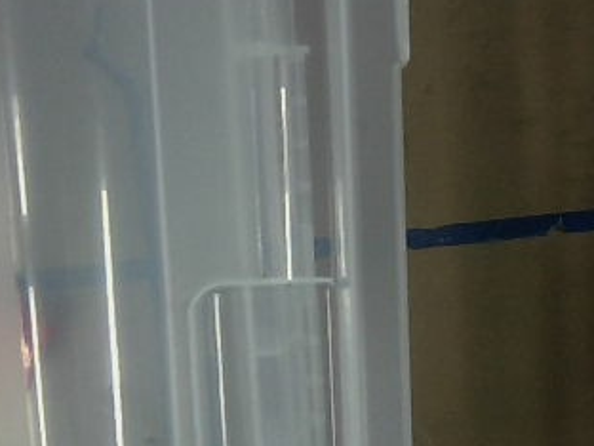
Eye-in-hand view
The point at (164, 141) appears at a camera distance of 23 cm.
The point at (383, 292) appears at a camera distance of 22 cm.
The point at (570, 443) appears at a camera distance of 42 cm.
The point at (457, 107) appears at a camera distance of 39 cm.
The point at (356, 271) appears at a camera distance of 22 cm.
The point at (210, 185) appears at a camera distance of 23 cm.
